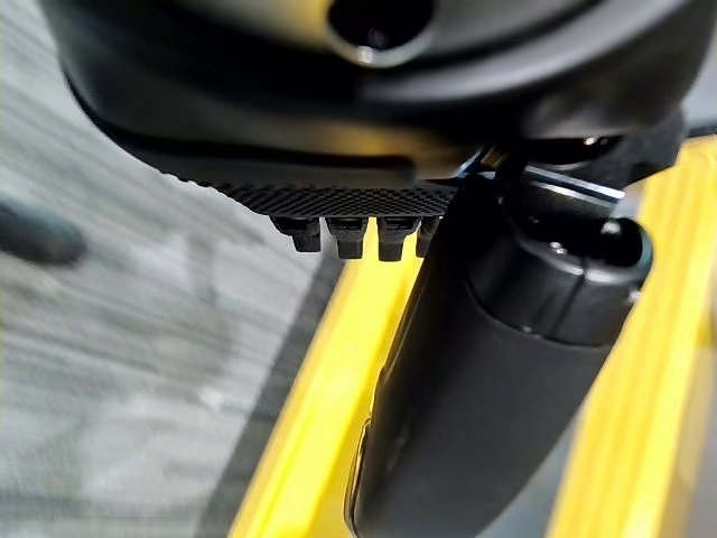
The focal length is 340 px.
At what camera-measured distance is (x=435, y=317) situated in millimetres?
77

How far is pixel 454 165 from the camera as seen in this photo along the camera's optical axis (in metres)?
0.064

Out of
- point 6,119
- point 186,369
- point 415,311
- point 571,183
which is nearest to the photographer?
point 571,183

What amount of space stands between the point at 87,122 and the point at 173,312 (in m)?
0.301

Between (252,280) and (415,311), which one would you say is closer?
(415,311)

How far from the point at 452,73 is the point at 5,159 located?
63.5cm

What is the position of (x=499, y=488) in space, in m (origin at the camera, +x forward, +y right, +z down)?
(0.091, 0.033, 0.055)

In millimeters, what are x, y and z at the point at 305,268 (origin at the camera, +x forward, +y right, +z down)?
(726, -148, -30)

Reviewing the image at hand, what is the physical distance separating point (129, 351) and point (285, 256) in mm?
305

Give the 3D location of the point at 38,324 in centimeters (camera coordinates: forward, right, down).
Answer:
(47.4, -47.1, 5.9)

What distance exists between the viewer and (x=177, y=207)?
0.562 metres

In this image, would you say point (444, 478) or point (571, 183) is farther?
point (444, 478)

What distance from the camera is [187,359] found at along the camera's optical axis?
604mm

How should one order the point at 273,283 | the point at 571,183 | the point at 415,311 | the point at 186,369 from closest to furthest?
the point at 571,183 → the point at 415,311 → the point at 186,369 → the point at 273,283

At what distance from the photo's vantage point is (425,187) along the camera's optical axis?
0.084 meters

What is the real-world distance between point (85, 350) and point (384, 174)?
63.5 cm

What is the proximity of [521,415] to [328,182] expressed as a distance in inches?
2.67

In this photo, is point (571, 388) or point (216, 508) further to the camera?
point (216, 508)

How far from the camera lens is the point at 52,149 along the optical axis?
1.509 ft

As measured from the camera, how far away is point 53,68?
17.66 inches

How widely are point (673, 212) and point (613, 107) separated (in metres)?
0.353

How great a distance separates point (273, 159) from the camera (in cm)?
6.3

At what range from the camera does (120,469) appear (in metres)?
0.557
